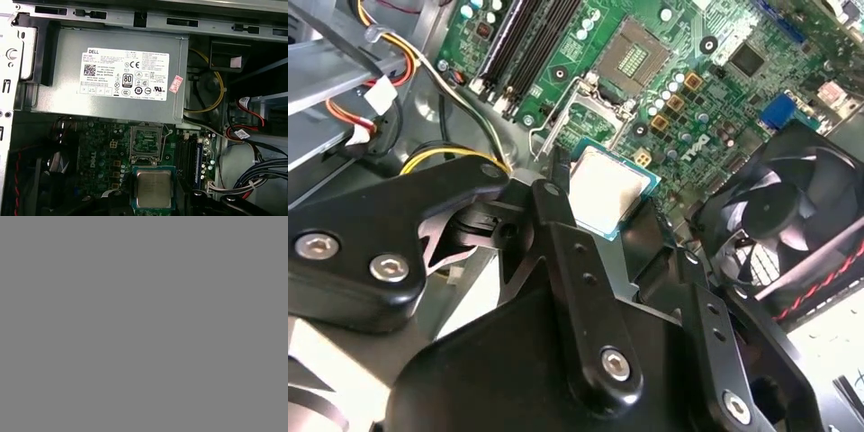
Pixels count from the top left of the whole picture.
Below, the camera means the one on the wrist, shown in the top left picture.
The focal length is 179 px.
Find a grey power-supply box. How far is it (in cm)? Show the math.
Location: (112, 76)
Opposite edges: (54, 67), (185, 79)
Size in the image = sqrt((185 - 54)**2 + (79 - 67)**2) = 132 px
Real size ~ 11.6 cm
Distance from the camera = focal length * real size / size in the image = 179 * 11.6 / 132 = 15.7 cm
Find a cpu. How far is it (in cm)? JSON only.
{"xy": [153, 188], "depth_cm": 15.1}
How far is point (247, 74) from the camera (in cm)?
25.5
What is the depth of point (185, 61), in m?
0.159
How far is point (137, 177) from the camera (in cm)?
15.1
